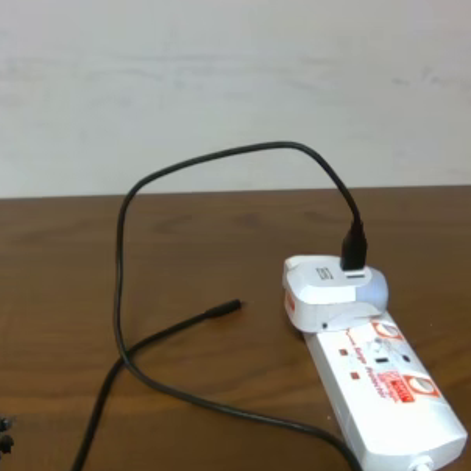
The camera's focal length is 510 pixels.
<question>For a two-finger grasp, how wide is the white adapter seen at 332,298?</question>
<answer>7.2 centimetres</answer>
